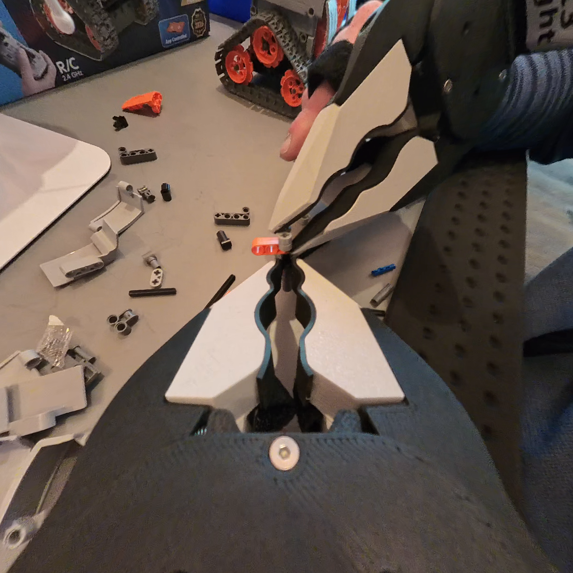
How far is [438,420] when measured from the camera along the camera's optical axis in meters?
0.058

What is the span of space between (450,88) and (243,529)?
0.189 meters

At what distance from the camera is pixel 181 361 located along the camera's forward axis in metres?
0.073

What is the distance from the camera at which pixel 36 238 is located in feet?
0.609

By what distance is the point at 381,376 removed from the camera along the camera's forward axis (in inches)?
2.71

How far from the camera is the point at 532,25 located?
0.118 meters

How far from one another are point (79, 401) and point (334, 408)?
0.149 m

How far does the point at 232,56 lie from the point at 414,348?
1.262 feet

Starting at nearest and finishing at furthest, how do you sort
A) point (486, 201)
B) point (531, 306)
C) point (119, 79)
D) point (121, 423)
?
1. point (121, 423)
2. point (531, 306)
3. point (486, 201)
4. point (119, 79)

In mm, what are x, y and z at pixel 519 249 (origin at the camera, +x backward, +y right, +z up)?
(-225, 218, 34)

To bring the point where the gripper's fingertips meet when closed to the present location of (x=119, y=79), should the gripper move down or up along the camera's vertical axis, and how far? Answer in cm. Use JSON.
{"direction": "up", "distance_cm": 24.1}

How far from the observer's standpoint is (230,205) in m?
0.229

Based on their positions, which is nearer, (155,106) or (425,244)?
(425,244)

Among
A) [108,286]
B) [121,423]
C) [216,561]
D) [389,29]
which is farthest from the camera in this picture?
[108,286]

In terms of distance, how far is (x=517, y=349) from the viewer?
0.175m

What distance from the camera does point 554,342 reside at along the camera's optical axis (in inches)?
6.91

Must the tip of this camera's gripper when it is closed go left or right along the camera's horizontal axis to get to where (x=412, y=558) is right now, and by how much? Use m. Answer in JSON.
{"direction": "right", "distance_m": 0.019}

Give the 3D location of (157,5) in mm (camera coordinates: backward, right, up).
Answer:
(-303, -163, 354)

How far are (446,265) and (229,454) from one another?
8.70 inches

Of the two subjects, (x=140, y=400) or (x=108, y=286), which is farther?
(x=108, y=286)

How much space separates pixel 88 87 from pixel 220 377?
397 mm

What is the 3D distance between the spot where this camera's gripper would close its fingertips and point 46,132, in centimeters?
28.2

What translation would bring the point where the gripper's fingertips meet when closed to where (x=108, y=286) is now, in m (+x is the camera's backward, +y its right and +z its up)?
(-0.024, -0.130, -0.016)

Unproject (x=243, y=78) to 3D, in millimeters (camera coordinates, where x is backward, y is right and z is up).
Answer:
(-307, -55, 266)

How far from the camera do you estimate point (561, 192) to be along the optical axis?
1656mm

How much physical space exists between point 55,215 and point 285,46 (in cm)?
27.9

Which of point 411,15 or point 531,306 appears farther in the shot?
point 531,306
